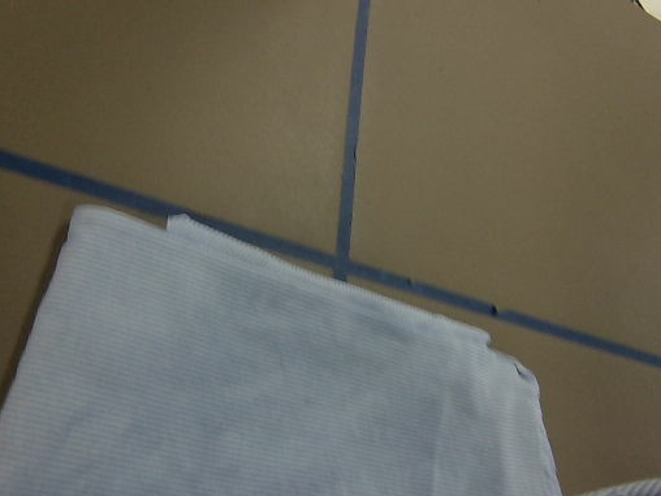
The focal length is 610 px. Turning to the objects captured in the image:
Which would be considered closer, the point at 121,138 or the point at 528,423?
the point at 121,138

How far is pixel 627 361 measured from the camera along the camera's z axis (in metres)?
0.489

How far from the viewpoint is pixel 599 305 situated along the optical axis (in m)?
0.494

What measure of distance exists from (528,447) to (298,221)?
0.220 metres

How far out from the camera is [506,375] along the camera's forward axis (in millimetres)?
414

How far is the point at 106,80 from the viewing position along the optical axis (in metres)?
0.350

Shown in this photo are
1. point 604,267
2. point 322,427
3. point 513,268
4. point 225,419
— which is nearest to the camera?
point 225,419

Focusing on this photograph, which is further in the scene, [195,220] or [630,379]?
[630,379]

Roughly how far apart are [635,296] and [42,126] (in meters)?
0.473

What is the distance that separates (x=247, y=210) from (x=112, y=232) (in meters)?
0.082

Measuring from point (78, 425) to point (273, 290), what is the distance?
123mm

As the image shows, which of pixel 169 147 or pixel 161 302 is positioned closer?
pixel 161 302

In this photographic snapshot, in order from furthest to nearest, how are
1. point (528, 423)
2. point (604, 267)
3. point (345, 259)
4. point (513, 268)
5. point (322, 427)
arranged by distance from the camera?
point (604, 267)
point (513, 268)
point (528, 423)
point (345, 259)
point (322, 427)

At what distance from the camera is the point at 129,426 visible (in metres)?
0.296

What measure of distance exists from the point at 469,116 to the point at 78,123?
0.971ft

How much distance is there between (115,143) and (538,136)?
353mm

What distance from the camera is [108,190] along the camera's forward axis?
330mm

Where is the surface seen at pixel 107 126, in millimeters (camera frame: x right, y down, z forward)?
(-125, -68, 341)

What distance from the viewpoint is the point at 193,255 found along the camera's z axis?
334mm

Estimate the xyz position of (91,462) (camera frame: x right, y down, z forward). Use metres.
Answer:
(-0.113, 0.102, 0.285)

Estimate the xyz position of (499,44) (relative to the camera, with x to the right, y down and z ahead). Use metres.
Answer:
(0.148, -0.178, 0.536)

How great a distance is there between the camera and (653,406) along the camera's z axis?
488mm

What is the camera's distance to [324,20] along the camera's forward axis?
0.446m
